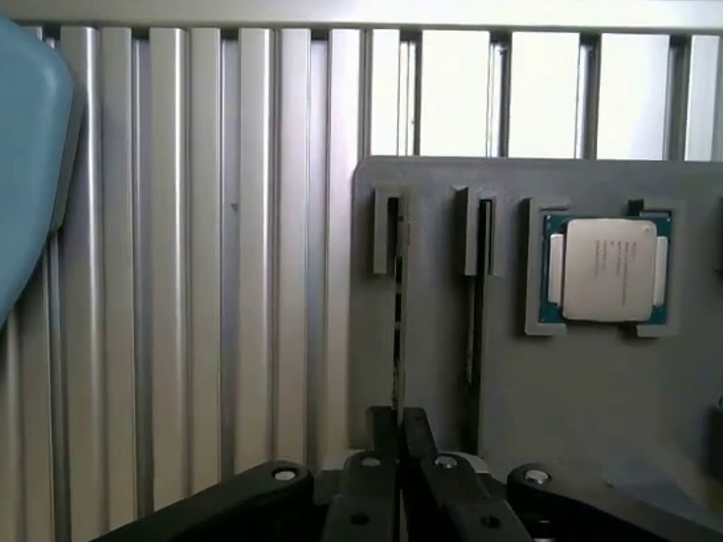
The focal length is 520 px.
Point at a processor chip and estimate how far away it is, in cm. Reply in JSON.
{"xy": [611, 252], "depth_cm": 21.2}
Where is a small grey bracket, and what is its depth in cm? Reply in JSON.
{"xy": [536, 206], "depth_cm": 21.5}
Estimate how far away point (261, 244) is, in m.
0.235
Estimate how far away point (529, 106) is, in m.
0.230
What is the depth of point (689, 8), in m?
0.226
